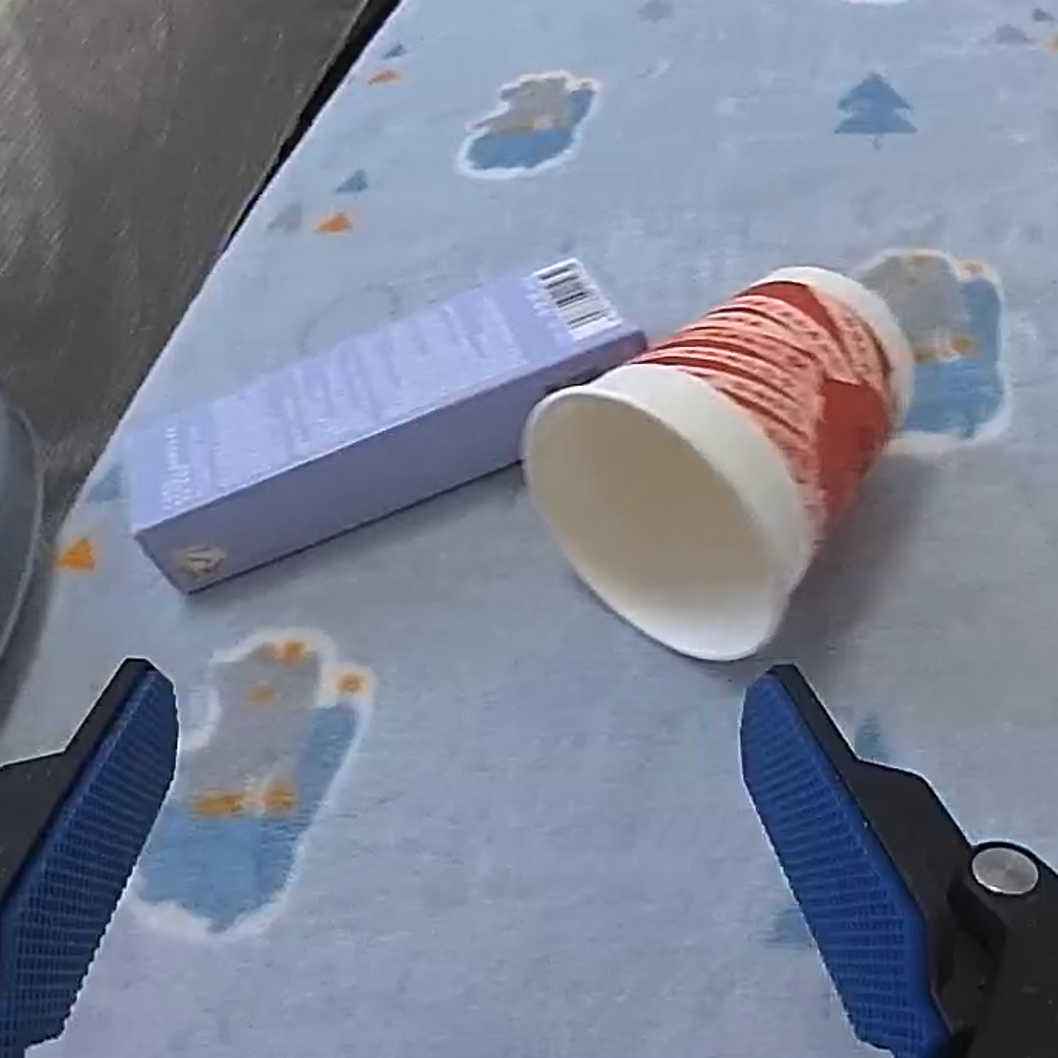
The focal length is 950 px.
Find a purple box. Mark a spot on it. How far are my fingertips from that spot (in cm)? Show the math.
Where the fingertips would meet: at (470, 693), depth ≈ 12.9 cm
Purple box: at (384, 434), depth ≈ 25.2 cm
Forward = object depth − fingertip depth = 25.2 − 12.9 = 12.3 cm
Right of the fingertips ≈ -2.2 cm
Down from the fingertips ≈ -3.6 cm
Straight-line distance = √(forward² + right² + down²) = √(12.3² + (-2.2)² + (-3.6)²) = 13.0 cm
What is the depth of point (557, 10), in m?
0.476
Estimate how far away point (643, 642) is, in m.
0.225
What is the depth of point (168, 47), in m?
0.899
